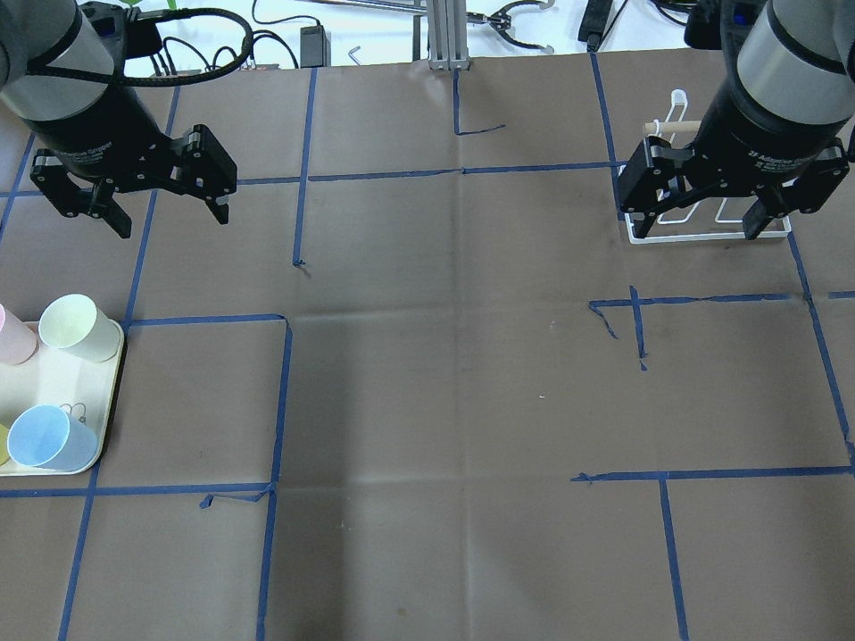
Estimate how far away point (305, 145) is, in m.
1.03
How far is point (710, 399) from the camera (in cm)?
80.9
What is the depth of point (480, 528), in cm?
76.2
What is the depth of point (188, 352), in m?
0.88
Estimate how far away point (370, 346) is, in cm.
86.9
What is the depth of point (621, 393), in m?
0.82
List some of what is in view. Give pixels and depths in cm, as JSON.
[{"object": "black power adapter", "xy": [315, 41], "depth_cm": 121.6}]
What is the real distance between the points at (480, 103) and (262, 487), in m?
0.69
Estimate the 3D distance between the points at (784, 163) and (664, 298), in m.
0.50
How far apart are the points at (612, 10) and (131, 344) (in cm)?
105.7
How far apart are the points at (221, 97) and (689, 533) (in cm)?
99.4
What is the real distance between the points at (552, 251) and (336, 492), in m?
0.45
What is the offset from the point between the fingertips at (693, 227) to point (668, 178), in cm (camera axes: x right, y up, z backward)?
-4.1, 2.9, 5.6
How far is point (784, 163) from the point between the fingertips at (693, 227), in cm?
14.4
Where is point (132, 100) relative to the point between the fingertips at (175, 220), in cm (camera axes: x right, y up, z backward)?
2.8, 6.5, 13.5
